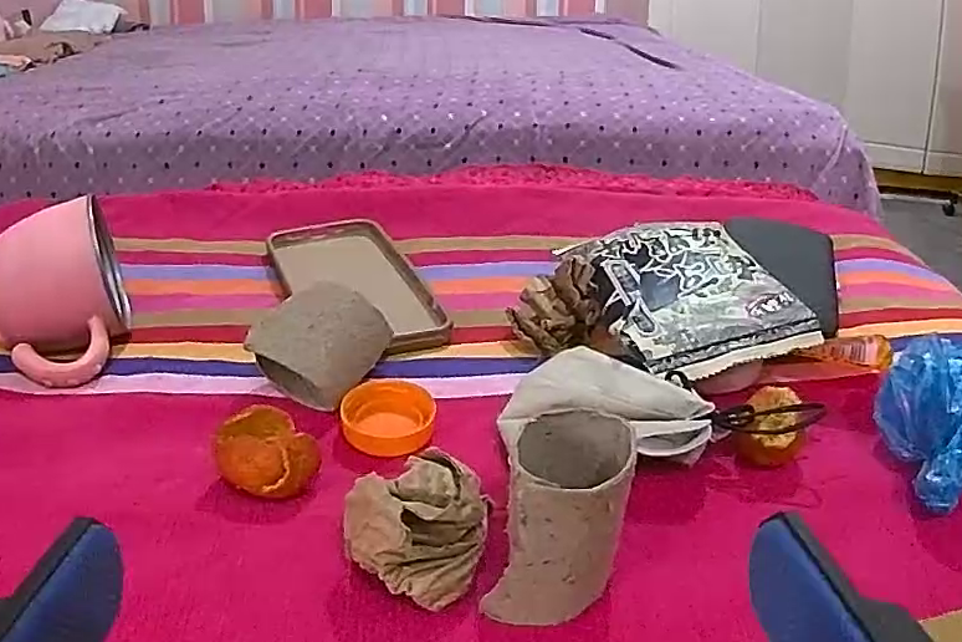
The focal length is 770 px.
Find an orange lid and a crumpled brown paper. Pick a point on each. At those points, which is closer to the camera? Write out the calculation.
Orange lid: pixel (387, 414), depth ≈ 33.5 cm
Crumpled brown paper: pixel (418, 529), depth ≈ 22.9 cm
Comparison: 22.9 < 33.5
Closer: crumpled brown paper
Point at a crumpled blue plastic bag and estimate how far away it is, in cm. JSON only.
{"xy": [942, 414], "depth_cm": 25.9}
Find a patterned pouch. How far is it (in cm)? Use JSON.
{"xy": [694, 294], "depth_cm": 35.1}
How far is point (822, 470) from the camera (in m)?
0.292
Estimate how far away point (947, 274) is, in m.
1.836
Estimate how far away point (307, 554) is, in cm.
25.7
